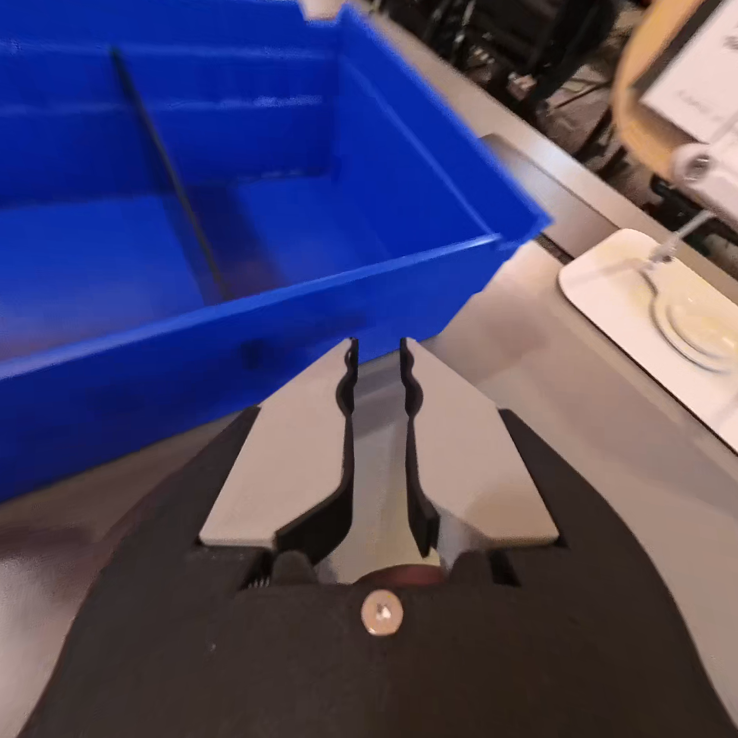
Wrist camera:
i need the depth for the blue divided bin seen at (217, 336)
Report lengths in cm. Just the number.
11.2
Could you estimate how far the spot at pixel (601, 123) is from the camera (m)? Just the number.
1.890
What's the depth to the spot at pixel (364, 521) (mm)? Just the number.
178
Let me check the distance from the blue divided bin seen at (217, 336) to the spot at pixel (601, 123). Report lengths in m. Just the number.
2.595
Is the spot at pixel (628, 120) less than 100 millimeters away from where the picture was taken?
No
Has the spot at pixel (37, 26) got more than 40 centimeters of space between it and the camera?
No
